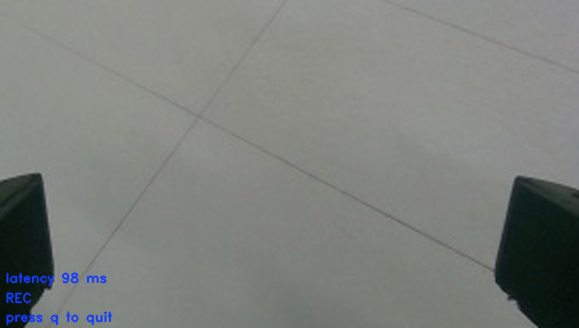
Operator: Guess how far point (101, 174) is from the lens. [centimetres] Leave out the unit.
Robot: 17.9
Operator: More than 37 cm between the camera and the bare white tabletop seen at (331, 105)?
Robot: No.
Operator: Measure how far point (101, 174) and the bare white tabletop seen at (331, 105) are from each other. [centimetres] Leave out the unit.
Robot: 9.9
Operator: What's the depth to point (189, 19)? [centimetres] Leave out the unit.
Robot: 21.1
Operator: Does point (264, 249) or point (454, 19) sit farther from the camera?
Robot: point (454, 19)
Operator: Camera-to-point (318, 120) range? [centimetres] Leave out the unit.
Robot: 19.0
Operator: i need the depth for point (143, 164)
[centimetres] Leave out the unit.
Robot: 18.1
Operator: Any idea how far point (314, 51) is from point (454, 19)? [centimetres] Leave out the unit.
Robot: 6.3
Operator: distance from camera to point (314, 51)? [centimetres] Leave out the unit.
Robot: 20.4
